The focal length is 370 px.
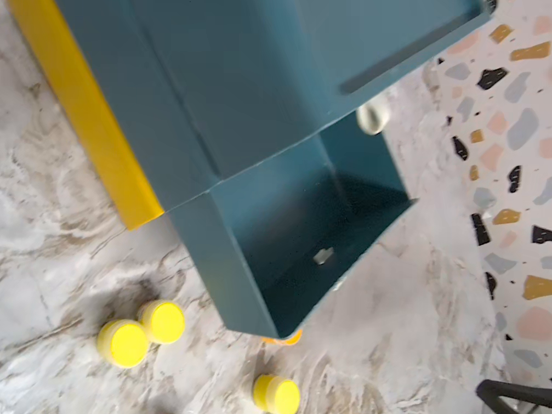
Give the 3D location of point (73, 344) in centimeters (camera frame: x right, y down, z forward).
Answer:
(-15.9, 10.2, 25.8)

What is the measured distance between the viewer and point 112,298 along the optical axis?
0.286 m

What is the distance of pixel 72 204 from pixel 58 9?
133 millimetres

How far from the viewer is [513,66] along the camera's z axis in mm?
713

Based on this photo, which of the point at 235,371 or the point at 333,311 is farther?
the point at 333,311

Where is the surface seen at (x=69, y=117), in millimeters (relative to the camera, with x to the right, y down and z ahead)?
(-171, -69, 283)

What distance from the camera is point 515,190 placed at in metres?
0.730

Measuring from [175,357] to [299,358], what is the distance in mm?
150

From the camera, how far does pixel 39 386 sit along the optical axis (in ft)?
0.775

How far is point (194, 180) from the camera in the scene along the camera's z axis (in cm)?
20.9

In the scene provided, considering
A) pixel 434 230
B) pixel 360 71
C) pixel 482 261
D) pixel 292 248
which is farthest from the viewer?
pixel 482 261

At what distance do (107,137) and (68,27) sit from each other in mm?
71

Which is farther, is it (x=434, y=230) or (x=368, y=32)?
(x=434, y=230)

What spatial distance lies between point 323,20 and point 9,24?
0.903ft

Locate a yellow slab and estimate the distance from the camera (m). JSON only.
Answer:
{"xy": [78, 86], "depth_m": 0.249}

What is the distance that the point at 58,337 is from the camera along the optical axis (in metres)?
0.252

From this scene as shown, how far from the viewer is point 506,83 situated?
0.721m

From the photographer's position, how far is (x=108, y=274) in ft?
0.944
